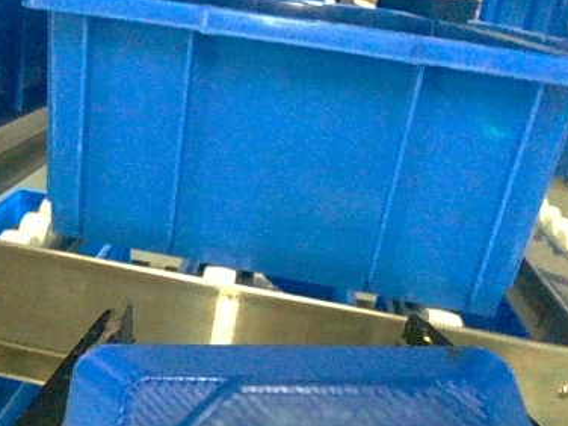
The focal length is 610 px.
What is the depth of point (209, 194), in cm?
39.9
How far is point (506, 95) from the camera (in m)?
0.344
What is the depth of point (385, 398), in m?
0.069
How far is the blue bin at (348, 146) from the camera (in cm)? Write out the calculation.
Real span ≈ 30.8 cm
Opposite edges: (49, 90), (547, 184)
Span in pixels = √((547 − 49)² + (184 − 90)²) = 507 px
Depth = focal length × real span / span in pixels = 610 × 30.8 / 507 = 37.1 cm
